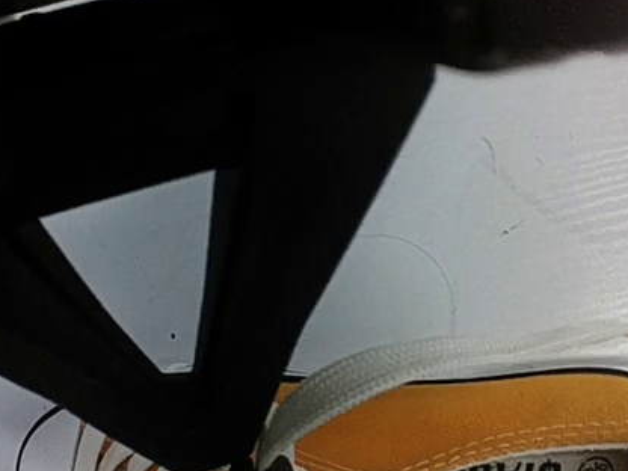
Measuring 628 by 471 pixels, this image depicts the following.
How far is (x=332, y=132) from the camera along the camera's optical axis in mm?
48

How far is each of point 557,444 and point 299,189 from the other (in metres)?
0.089

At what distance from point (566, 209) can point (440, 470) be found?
0.106 metres

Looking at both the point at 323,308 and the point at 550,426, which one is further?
the point at 323,308

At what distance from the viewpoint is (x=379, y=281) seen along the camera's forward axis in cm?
19.0

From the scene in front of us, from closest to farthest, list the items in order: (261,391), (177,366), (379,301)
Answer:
(261,391)
(379,301)
(177,366)

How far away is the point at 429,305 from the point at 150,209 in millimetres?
145

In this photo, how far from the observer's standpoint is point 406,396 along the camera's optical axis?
0.131 m

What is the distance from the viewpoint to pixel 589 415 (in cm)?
10.0

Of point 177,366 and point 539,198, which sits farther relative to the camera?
point 177,366

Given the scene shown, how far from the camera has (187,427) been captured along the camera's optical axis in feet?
0.252

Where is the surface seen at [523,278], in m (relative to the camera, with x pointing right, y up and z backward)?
(0.073, -0.015, -0.169)

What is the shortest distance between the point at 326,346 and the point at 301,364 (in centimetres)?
1.2

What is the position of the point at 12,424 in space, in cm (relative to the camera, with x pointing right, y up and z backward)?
(-16.7, -11.0, -24.2)

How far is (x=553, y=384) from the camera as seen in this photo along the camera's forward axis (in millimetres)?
115

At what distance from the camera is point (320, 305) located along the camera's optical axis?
19.6 cm

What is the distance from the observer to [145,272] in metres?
0.236

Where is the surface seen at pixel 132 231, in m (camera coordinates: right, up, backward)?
(-0.091, 0.001, -0.247)

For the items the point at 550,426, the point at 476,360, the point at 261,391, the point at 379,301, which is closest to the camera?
the point at 261,391

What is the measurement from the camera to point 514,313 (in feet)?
0.547

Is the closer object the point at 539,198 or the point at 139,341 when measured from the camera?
the point at 539,198

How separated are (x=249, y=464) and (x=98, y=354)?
40 mm

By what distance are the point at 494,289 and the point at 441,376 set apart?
0.035m
